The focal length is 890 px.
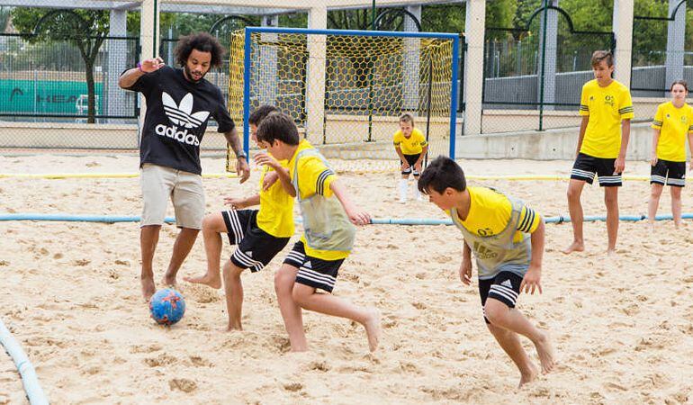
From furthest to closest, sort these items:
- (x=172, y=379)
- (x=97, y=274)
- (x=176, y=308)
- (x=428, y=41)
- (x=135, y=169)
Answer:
(x=428, y=41), (x=135, y=169), (x=97, y=274), (x=176, y=308), (x=172, y=379)

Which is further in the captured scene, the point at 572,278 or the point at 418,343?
the point at 572,278

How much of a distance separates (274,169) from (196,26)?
33.6m

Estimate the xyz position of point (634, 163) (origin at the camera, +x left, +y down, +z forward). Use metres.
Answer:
(-5.96, -0.81, 18.48)

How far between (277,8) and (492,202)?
15747 millimetres

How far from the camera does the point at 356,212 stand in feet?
14.5

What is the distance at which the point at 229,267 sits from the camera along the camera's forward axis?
5293 mm

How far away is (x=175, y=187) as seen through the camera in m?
6.03

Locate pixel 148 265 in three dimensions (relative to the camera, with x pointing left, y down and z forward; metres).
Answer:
(1.31, 0.42, 5.90)

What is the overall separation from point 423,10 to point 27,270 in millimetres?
24329

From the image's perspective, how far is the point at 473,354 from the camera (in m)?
5.16

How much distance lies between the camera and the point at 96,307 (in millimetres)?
5742

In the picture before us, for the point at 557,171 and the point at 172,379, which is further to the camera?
the point at 557,171

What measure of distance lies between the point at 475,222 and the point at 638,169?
1324cm

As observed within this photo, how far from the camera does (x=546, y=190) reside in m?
12.1

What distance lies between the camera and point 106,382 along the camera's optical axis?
169 inches

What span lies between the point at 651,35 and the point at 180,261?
1902cm

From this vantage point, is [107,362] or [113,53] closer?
[107,362]

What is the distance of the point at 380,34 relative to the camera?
12469 mm

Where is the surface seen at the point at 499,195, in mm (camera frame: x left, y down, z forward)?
(-761, -34, 4461)

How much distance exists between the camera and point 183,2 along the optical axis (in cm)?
1816

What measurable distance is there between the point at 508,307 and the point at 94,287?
3.12 m

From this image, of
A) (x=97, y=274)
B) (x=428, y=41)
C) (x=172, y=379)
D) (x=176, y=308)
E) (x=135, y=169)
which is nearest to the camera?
(x=172, y=379)
